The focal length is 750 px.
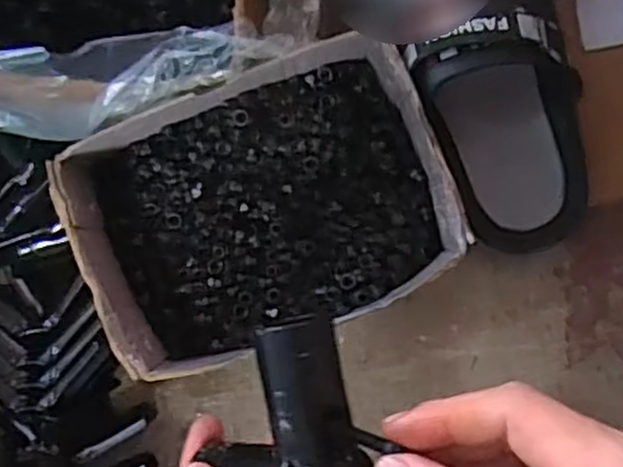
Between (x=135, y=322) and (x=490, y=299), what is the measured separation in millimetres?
230

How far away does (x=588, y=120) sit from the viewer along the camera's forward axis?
0.51 m

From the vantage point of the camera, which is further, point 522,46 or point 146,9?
point 146,9

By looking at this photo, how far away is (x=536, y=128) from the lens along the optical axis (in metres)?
0.48

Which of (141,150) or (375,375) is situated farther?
(375,375)

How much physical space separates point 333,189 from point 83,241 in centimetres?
15.3

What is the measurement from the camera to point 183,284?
1.507 feet

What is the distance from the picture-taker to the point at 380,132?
46.8 centimetres

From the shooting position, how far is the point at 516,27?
41.4cm

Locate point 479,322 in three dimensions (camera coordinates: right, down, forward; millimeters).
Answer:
(111, 59, 504)

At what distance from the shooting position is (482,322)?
504 millimetres

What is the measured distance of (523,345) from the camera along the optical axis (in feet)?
1.66

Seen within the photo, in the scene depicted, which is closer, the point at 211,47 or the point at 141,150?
the point at 211,47

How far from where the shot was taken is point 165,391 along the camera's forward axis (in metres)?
0.51

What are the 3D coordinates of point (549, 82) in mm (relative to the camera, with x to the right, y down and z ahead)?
(147, -93, 472)

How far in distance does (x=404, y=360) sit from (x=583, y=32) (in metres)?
0.25

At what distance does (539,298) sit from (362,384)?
131 mm

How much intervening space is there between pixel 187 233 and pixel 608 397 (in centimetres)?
29.7

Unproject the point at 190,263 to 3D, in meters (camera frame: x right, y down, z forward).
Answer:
(-0.075, 0.019, 0.464)

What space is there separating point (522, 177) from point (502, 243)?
0.04 metres

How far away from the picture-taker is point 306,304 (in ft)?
1.52

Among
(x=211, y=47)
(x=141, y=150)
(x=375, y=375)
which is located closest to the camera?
(x=211, y=47)

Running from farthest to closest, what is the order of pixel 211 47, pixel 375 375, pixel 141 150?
1. pixel 375 375
2. pixel 141 150
3. pixel 211 47
